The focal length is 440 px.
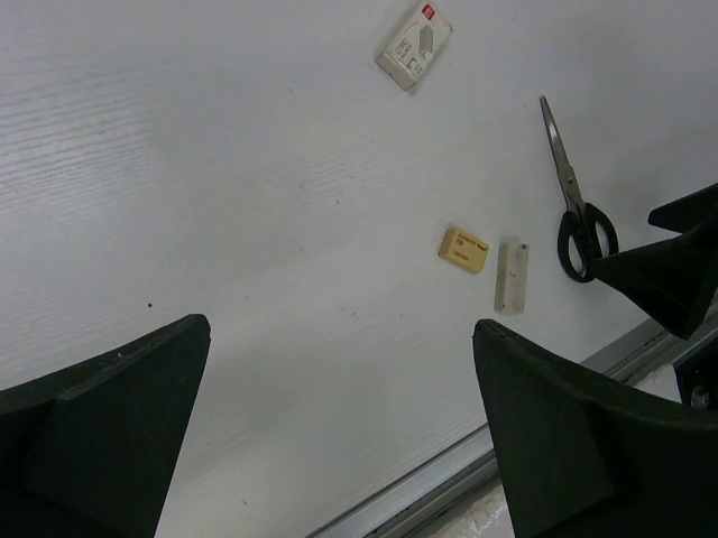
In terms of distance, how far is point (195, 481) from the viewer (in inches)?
9.81

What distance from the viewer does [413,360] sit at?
1.004ft

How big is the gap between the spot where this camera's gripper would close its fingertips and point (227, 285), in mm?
127

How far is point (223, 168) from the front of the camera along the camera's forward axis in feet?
0.833

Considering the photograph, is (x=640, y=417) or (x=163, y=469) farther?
(x=163, y=469)

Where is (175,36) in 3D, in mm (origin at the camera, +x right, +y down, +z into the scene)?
(-100, -134, 243)

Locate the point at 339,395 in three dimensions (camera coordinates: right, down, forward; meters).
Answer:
(-0.010, 0.077, 0.284)

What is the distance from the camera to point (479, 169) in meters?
0.328

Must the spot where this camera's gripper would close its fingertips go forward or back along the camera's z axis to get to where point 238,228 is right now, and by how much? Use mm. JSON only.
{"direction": "forward", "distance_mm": 108}

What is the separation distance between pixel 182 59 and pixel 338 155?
0.104 meters

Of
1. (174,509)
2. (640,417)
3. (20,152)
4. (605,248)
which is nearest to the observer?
(640,417)

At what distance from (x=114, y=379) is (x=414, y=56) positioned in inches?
10.70

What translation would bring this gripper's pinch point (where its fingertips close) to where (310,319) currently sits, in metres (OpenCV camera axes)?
(-0.022, 0.011, 0.126)

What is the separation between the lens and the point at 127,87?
233 mm

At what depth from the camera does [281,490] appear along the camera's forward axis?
0.883 ft

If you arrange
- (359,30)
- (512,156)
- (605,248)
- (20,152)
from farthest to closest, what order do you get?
(605,248), (512,156), (359,30), (20,152)

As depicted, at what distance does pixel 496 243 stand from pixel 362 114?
0.457 ft

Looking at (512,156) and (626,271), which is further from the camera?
(512,156)

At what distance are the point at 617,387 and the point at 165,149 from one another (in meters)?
0.239

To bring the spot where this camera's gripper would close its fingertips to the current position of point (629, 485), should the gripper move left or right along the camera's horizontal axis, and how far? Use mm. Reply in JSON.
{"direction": "right", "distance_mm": 47}

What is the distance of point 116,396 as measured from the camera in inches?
3.66

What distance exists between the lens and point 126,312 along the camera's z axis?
0.234m

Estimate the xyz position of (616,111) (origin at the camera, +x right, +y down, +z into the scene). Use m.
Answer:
(0.234, -0.147, 0.388)

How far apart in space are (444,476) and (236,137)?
27.4cm

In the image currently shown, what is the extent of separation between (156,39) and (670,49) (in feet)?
1.503

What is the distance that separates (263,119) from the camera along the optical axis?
263 millimetres
